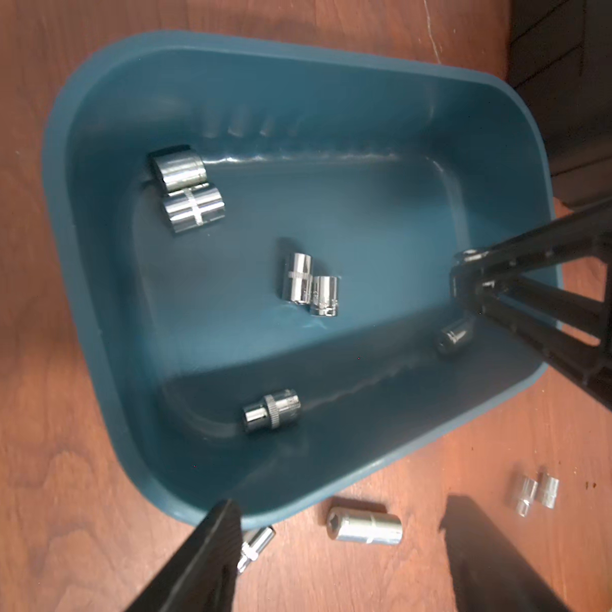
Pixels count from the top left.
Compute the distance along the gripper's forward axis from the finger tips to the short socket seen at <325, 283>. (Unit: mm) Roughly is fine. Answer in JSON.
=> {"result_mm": 117}
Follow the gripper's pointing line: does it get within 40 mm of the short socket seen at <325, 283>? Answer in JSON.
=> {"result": true}
